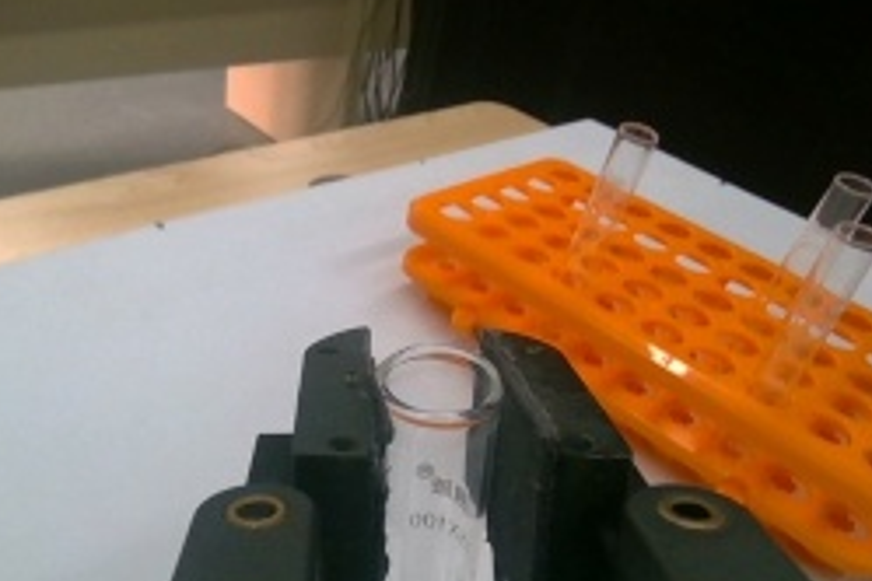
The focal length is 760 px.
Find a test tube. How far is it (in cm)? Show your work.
Pixel: (852, 243)
Opposite edges: (760, 397), (866, 224)
Size in pixels = √((866 − 760)² + (397 − 224)²) = 203 px
Actual size ≈ 6.8 cm
Depth = focal length × actual size / size in pixels = 760 × 6.8 / 203 = 25.5 cm
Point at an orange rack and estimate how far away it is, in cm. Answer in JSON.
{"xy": [852, 463], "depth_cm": 25.4}
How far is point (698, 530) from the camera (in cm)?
7.1
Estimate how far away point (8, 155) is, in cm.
187.6
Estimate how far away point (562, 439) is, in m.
0.08
